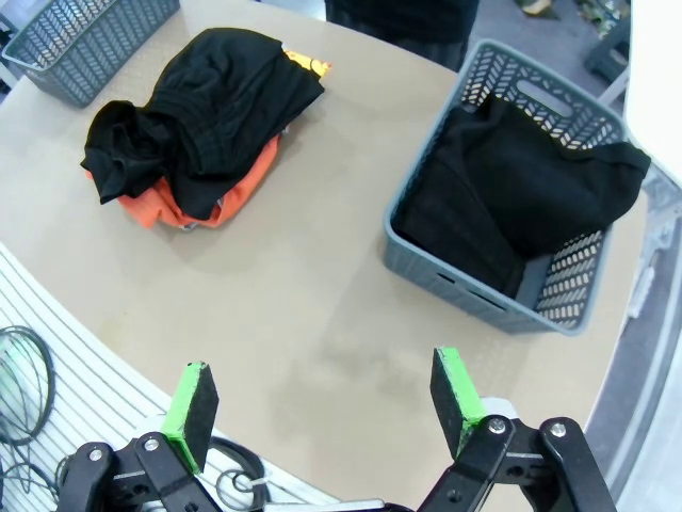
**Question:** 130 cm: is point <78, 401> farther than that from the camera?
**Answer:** No

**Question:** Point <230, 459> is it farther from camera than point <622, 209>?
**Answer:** Yes

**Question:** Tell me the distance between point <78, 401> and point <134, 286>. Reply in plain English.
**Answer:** The straight-line distance between point <78, 401> and point <134, 286> is 30 cm.

